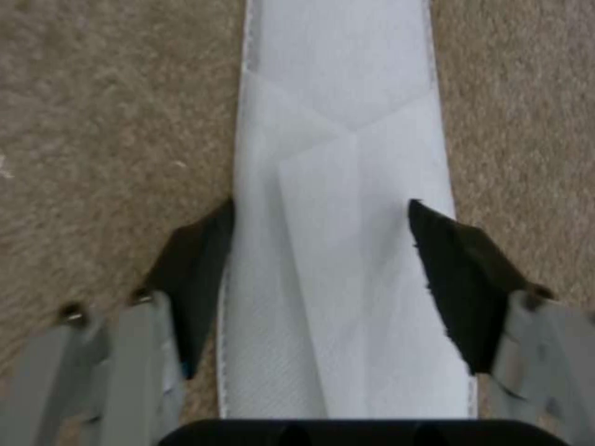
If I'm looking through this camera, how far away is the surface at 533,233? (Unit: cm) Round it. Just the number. 16
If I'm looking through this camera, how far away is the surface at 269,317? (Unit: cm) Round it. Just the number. 13
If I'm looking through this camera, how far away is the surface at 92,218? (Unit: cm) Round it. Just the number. 12
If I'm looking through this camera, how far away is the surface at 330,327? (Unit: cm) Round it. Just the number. 14
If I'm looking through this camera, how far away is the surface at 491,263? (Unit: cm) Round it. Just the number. 10
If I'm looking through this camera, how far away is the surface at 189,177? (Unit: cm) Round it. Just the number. 13
